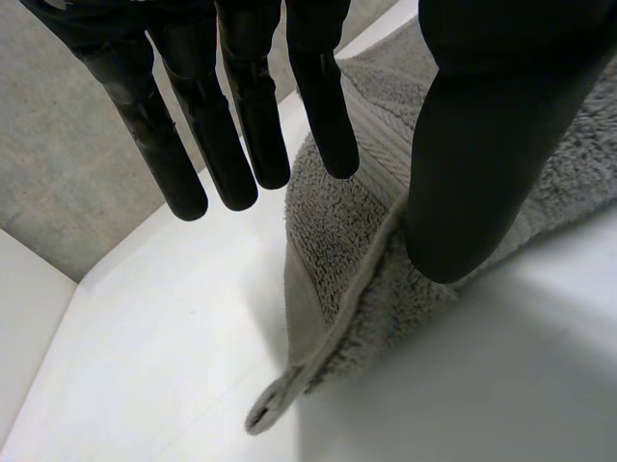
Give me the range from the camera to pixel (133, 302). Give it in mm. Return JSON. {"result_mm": 390}
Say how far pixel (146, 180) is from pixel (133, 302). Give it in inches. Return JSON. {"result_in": 12.5}
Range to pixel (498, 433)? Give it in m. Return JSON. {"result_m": 0.118}
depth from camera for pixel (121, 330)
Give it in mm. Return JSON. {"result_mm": 357}
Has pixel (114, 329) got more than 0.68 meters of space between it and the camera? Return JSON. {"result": false}
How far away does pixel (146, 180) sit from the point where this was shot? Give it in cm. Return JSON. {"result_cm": 64.5}
